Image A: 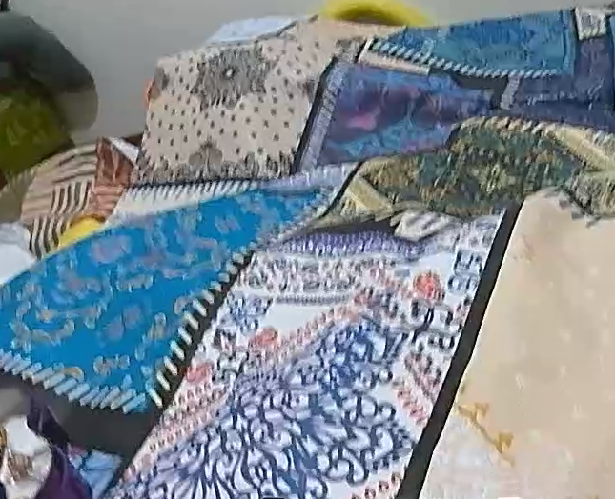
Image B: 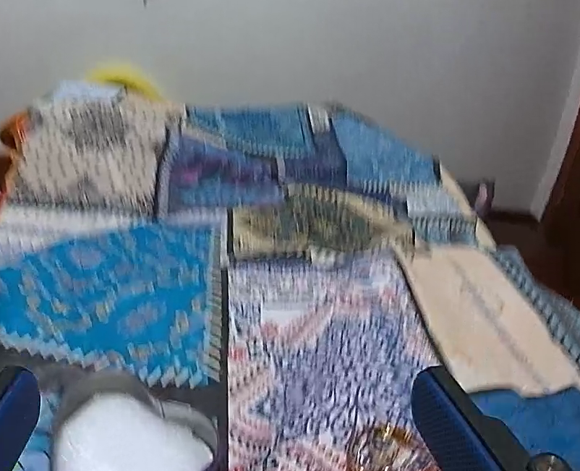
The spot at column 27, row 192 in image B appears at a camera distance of 55 cm.
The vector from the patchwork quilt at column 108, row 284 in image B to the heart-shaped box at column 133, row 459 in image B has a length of 18 cm.
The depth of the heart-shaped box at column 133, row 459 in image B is 21 cm.
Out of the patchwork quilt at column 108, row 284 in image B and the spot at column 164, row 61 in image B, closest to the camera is the patchwork quilt at column 108, row 284 in image B.
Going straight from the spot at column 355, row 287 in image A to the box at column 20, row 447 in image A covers 20 cm.
